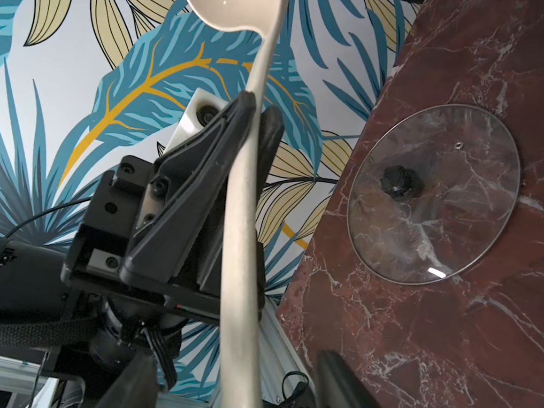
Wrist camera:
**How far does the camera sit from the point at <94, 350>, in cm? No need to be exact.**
20 cm, roughly.

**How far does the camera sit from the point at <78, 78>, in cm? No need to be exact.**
46 cm, roughly.

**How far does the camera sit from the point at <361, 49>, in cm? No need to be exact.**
64 cm, roughly.

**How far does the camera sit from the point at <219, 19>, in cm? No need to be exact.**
20 cm, roughly.

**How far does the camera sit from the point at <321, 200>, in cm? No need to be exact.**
71 cm, roughly.

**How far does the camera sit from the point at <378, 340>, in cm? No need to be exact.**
46 cm, roughly.

